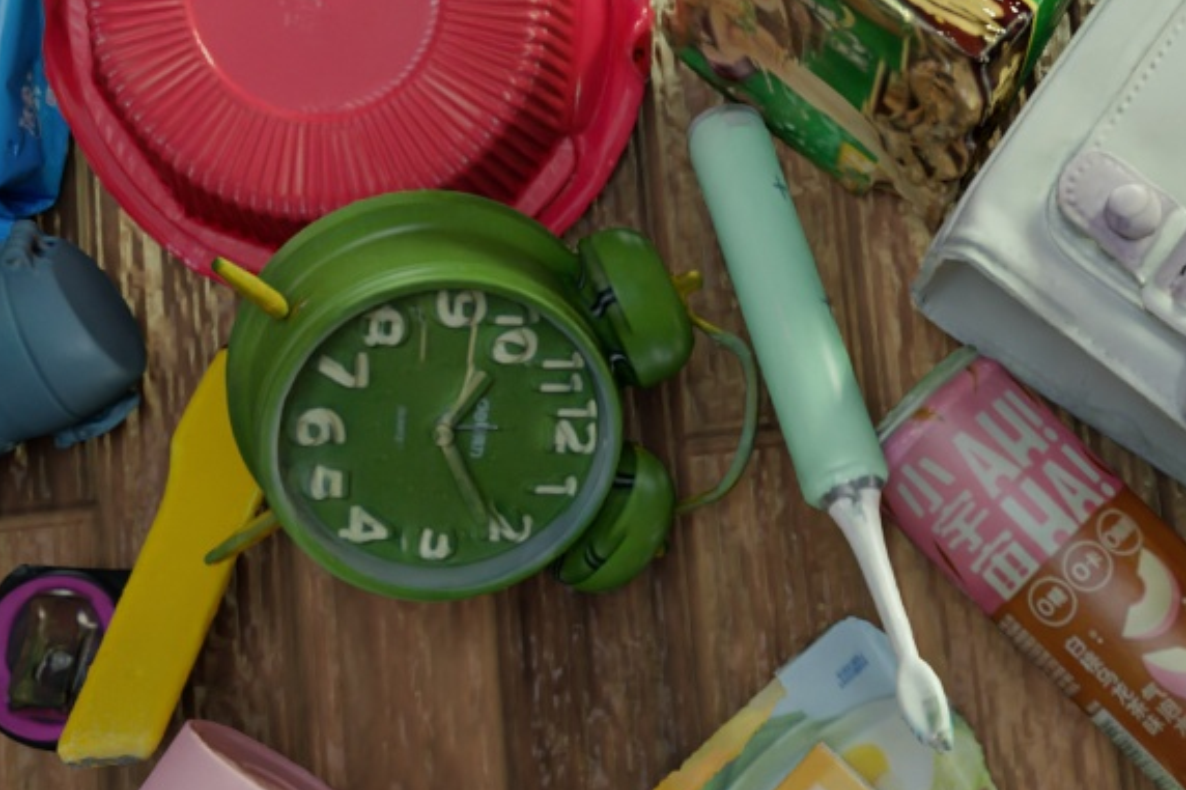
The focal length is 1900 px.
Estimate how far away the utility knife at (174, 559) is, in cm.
57.9
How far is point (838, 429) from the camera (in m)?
0.538
